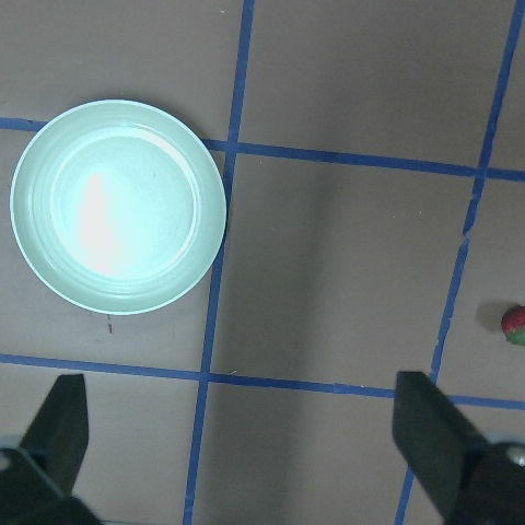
Q: To slide the strawberry at column 520, row 327 away from the centre of the photo, which side of it should you push on, left or right?
(A) left (B) right
A: (A)
Q: If we cropped this photo down to only its right half, would the plate at column 117, row 205 still be in it?
(A) no (B) yes
A: (A)
